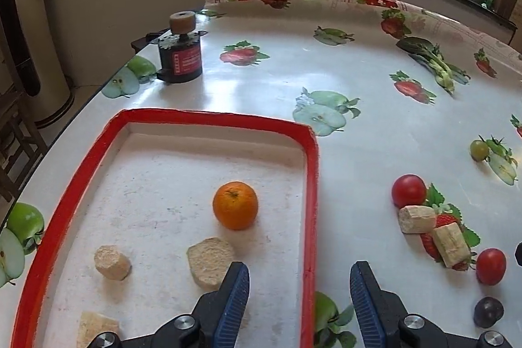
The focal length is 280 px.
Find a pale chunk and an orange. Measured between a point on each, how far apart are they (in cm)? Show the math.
Pale chunk: at (414, 219), depth ≈ 21.8 cm
Orange: at (235, 200), depth ≈ 19.4 cm
Difference across the image ≈ 14.2 cm
Depth difference = 21.8 − 19.4 = 2.4 cm
Distance = √(difference across the image² + depth difference²) = √(14.2² + 2.4²) = 14.4 cm
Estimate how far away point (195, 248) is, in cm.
16.9
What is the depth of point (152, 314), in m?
0.16
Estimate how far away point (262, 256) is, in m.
0.20
